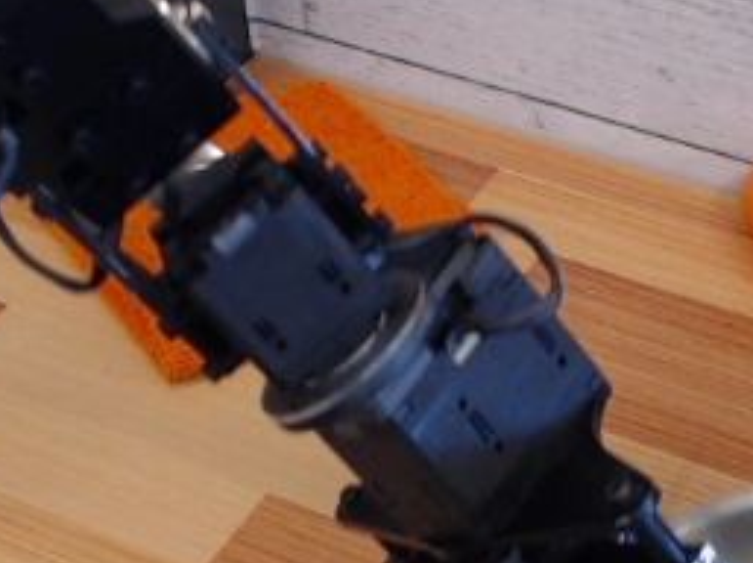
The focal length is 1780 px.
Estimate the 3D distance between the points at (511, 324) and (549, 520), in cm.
4.1
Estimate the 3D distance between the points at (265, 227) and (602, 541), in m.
0.09
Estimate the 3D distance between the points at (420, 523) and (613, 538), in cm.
3.9
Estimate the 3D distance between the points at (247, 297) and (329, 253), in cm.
1.7
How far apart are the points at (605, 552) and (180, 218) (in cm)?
10.6
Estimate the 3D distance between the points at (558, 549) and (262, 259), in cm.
8.2
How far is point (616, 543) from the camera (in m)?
0.35
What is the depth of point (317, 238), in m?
0.32
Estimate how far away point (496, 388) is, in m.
0.35
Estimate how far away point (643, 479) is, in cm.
32.8
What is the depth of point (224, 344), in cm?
33.7
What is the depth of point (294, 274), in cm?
32.5
